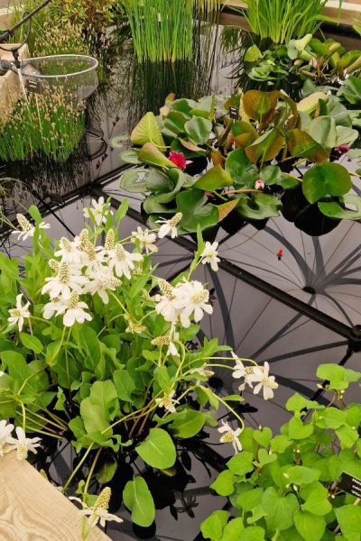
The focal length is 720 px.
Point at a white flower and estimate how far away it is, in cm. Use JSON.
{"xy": [97, 509], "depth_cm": 66.3}
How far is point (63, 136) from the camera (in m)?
1.50
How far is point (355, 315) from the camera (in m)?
1.11
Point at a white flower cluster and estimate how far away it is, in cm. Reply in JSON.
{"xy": [182, 302], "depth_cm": 69.3}
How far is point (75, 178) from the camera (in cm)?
145.7
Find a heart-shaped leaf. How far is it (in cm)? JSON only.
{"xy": [326, 181], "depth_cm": 130.4}
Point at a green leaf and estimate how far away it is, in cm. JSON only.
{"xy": [139, 501], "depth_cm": 77.2}
